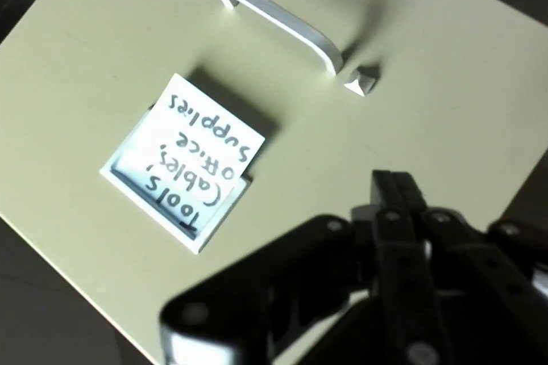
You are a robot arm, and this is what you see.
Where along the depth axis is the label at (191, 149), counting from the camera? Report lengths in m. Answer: 0.266
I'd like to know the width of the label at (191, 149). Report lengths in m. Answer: 0.076
